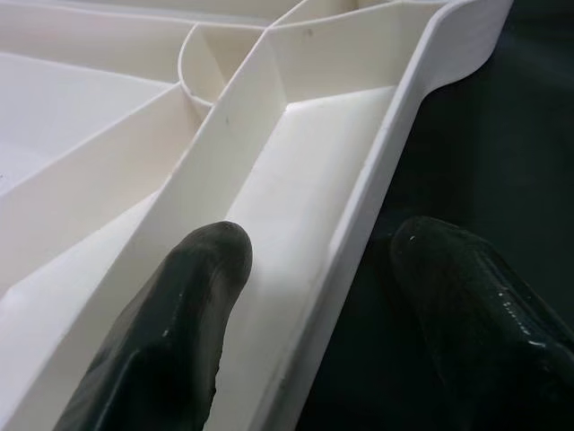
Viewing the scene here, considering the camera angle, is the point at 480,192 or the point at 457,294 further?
the point at 480,192

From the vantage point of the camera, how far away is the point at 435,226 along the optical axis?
8.7 centimetres

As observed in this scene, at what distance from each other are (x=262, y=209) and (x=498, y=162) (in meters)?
0.087

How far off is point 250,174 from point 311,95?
0.151 feet

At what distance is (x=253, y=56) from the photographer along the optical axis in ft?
0.482

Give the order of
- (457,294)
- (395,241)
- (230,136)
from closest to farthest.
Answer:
(457,294) < (395,241) < (230,136)

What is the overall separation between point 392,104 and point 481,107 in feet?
0.162

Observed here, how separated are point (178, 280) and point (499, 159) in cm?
11.6

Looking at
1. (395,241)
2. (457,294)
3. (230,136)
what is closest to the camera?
(457,294)

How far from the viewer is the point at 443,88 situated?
16.4 cm

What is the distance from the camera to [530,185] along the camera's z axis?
118 millimetres

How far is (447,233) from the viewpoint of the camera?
82mm

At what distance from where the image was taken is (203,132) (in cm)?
12.7

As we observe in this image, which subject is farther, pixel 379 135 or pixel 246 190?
pixel 246 190

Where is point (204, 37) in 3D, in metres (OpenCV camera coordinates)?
(-0.039, -0.080, 0.163)

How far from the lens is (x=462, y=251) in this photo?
7.3 cm

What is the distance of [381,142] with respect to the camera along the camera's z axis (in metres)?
0.105

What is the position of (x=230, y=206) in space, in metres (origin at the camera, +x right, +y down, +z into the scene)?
(-0.024, -0.003, 0.147)

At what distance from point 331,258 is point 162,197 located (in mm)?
58

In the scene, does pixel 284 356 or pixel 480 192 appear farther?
pixel 480 192

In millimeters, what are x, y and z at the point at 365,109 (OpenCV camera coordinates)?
(31, -44, 152)

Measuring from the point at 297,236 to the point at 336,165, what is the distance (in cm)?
3.4

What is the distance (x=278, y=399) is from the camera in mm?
72
